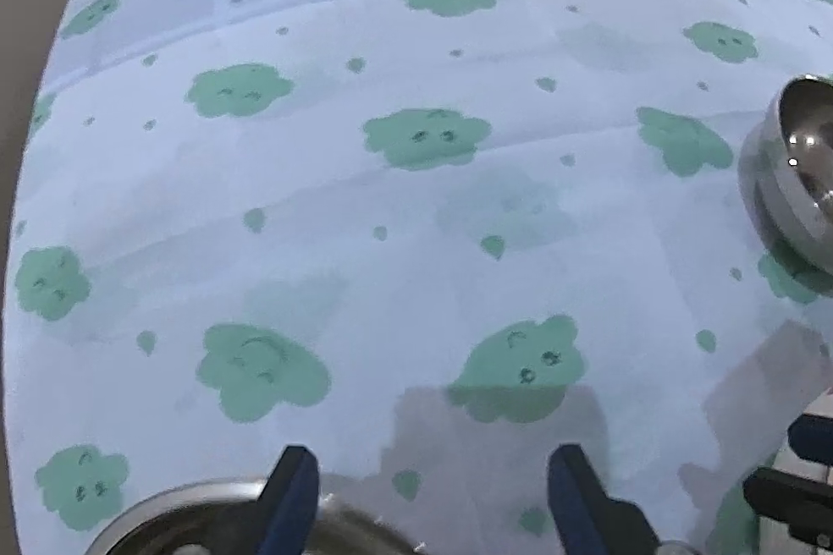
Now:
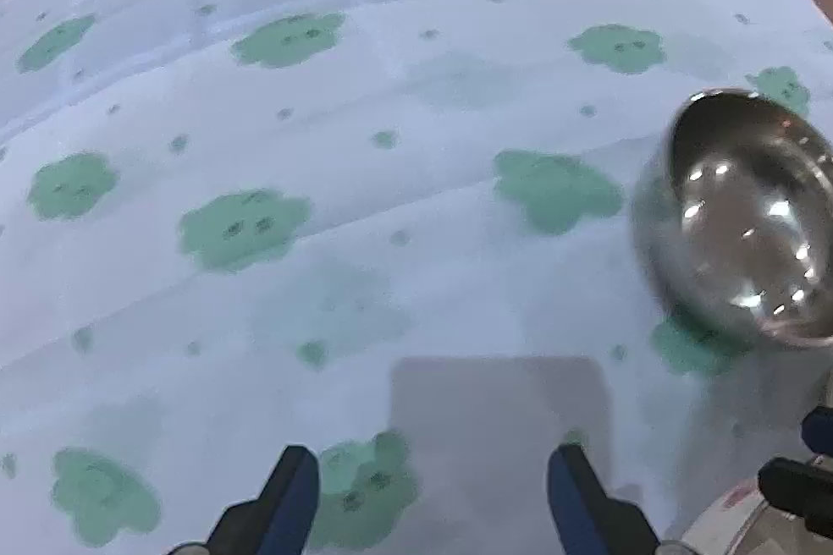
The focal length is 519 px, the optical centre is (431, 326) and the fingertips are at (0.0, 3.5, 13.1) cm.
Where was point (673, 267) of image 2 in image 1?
[779, 206]
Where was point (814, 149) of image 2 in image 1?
out of view
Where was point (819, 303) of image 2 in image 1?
out of view
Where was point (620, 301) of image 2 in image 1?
[735, 234]
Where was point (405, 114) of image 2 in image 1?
[561, 67]
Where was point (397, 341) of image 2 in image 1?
[567, 242]
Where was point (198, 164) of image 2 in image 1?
[378, 82]
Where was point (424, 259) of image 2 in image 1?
[589, 179]
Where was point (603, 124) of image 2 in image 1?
[715, 98]
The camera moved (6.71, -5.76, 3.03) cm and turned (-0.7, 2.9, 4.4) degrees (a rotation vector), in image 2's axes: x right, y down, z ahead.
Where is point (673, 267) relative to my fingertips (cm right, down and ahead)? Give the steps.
Match in image 1: (779, 206)
Lens distortion: too large to triangulate
Depth ≈ 20.5 cm
Right of the camera ≈ 10.4 cm
Down from the camera ≈ -2.6 cm
From the fingertips = (right, down, depth) - fingertips = (10.4, -2.6, 20.5) - (0.0, 3.5, 13.1) = (10.4, -6.1, 7.4) cm
Would the fingertips close on that exact spot? no
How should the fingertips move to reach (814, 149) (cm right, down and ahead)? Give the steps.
Match in image 1: out of view, so can't triangulate
Depth ≈ 20.3 cm
Right of the camera ≈ 19.9 cm
Down from the camera ≈ -9.2 cm
From the fingertips = (right, down, depth) - fingertips = (19.9, -9.2, 20.3) - (0.0, 3.5, 13.1) = (19.9, -12.7, 7.2) cm
Would the fingertips close on that exact spot? no
